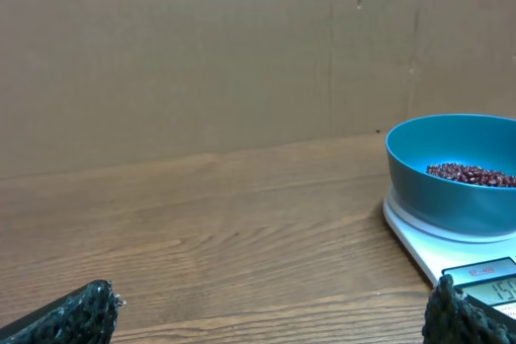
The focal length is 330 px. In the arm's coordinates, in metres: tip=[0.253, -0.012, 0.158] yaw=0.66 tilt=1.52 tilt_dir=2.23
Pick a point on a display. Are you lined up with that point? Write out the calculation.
Display: pixel (501, 291)
Going straight down, the gripper lands: below the picture
Error right in the picture ~ 0.177 m
Error up in the picture ~ 0.126 m
Picture right, in the arm's axes = (cos(yaw), sin(yaw)) = (cos(0.66), sin(0.66)) = (0.790, 0.613)
Picture up, in the arm's axes = (-sin(yaw), cos(yaw)) = (-0.613, 0.790)
Move = error right * picture right + error up * picture up = 0.177 * (0.790, 0.613) + 0.126 * (-0.613, 0.790) = (0.063, 0.208) m
Goal = tip + move = (0.253, -0.012) + (0.063, 0.208) = (0.316, 0.196) m
Distance to move = sqrt(0.063**2 + 0.208**2) = 0.217 m
Lined up (within 0.02 m)? 0.217 >= 0.02, so no
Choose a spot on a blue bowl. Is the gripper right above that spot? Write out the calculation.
Blue bowl: pixel (496, 143)
Going straight down, the gripper lands: below the picture
Error right in the picture ~ 0.247 m
Error up in the picture ~ 0.282 m
Picture right, in the arm's axes = (cos(yaw), sin(yaw)) = (cos(0.66), sin(0.66)) = (0.790, 0.613)
Picture up, in the arm's axes = (-sin(yaw), cos(yaw)) = (-0.613, 0.790)
Move = error right * picture right + error up * picture up = 0.247 * (0.790, 0.613) + 0.282 * (-0.613, 0.790) = (0.022, 0.374) m
Goal = tip + move = (0.253, -0.012) + (0.022, 0.374) = (0.275, 0.362) m
Distance to move = sqrt(0.022**2 + 0.374**2) = 0.375 m
Lined up (within 0.02 m)? 0.375 >= 0.02, so no
